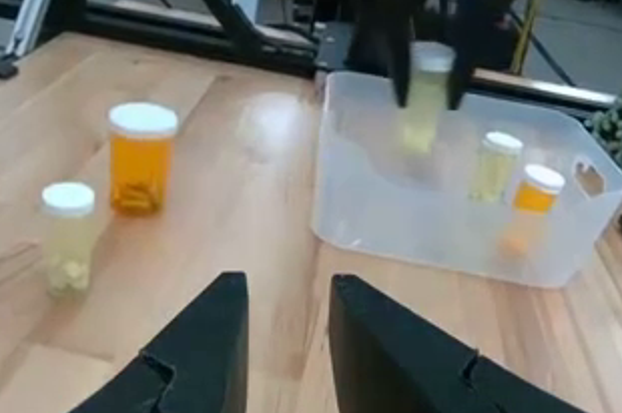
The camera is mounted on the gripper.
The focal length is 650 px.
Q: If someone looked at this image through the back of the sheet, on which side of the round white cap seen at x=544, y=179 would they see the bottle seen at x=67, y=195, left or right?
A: right
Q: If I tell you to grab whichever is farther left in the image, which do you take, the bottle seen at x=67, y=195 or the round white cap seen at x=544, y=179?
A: the bottle
